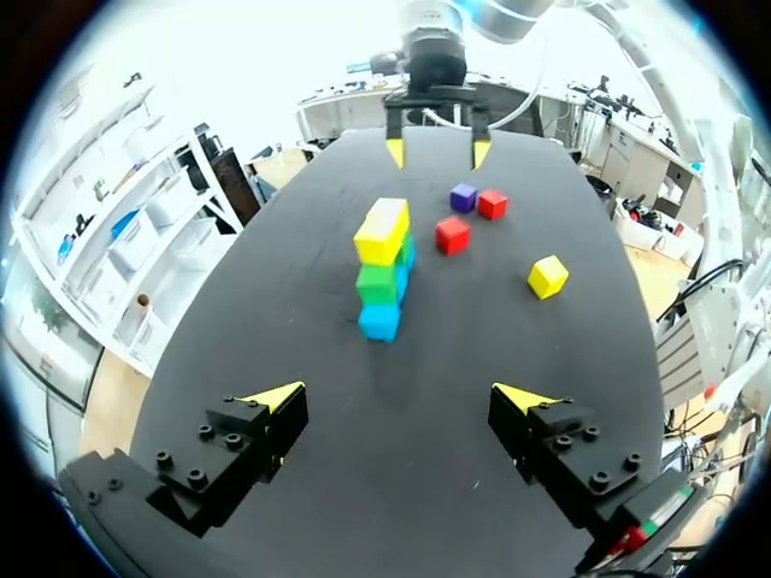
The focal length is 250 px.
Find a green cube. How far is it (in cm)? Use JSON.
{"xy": [376, 282], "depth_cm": 21.8}
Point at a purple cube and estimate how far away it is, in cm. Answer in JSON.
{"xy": [464, 193], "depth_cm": 33.8}
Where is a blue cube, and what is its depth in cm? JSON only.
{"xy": [378, 319], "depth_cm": 22.9}
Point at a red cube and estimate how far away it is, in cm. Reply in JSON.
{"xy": [453, 234], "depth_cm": 28.9}
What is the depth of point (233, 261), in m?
0.368
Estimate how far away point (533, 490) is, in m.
0.141
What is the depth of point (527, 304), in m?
0.253
